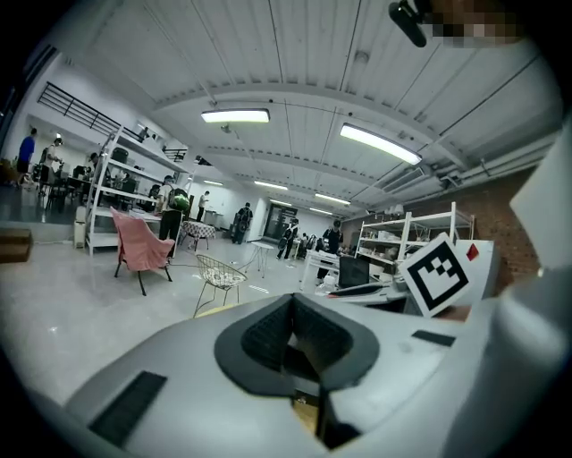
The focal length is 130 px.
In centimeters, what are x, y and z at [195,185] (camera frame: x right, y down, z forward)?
(-363.1, -163.0, 456.8)

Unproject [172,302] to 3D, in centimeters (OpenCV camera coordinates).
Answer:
(-132.0, 86.5, 113.5)

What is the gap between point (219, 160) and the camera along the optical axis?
13.068 ft

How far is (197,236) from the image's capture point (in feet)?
9.766

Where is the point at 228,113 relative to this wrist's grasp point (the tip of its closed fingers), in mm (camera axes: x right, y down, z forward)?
(-889, -1743, 1438)

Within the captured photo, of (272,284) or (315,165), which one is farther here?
(315,165)

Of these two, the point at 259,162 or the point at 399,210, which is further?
the point at 259,162

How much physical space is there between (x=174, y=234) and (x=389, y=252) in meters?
4.227

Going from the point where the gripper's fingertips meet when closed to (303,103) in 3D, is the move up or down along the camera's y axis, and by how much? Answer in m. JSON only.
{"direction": "up", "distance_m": 1.860}

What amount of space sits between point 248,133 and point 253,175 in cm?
214.8

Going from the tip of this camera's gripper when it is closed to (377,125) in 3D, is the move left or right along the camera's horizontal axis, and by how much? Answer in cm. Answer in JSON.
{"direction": "right", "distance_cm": 133.0}

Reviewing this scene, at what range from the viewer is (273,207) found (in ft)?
15.497

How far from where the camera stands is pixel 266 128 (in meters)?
2.288

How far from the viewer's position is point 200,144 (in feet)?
10.237

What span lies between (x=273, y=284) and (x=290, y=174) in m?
3.252

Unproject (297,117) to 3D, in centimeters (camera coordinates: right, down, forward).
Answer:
(15.4, -181.7, 187.4)

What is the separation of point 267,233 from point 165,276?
11.248 ft

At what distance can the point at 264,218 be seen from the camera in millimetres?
4806

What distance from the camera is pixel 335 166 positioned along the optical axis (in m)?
3.067

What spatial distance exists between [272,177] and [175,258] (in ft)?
12.231

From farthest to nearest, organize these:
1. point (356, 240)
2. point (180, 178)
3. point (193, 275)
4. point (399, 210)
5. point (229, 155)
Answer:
point (356, 240) → point (229, 155) → point (180, 178) → point (399, 210) → point (193, 275)

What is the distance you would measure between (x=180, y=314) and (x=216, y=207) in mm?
4216

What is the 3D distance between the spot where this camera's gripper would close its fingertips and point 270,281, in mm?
2765

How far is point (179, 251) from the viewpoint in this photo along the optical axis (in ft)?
8.307

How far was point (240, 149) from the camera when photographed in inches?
129.78

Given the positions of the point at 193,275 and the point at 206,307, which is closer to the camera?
the point at 206,307

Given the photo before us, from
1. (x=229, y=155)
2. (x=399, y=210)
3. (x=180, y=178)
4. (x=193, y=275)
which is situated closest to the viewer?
(x=193, y=275)
